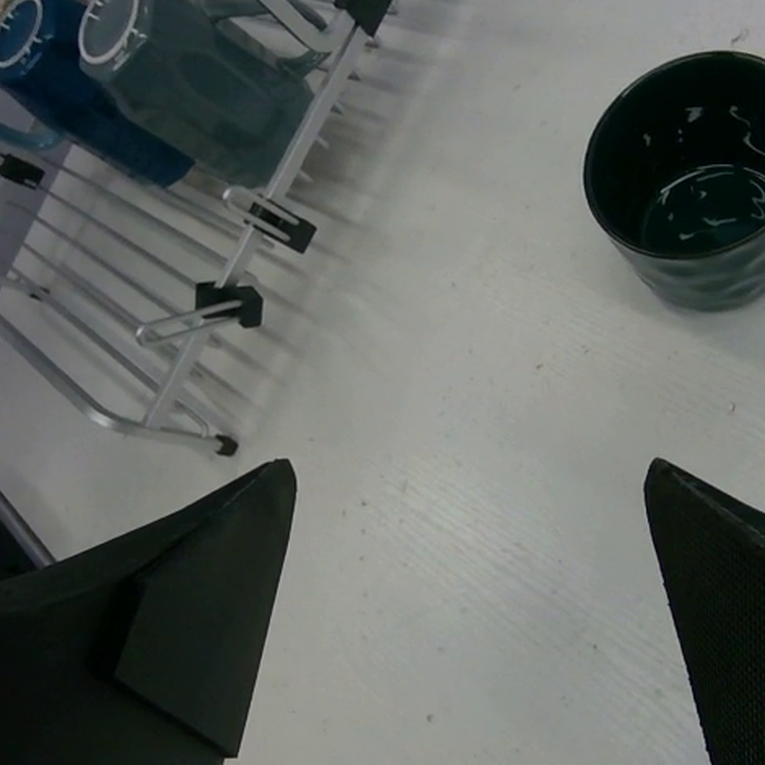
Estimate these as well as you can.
Suppose the dark green mug at column 703, row 191 was the goal and the gripper had been traveling to the right as the camera sees it. Has it overshot or stopped short? Answer: stopped short
Are both of these false from the camera's view: 'the dark green mug at column 703, row 191 is right of the gripper' and 'the gripper is left of the dark green mug at column 703, row 191'? Answer: no
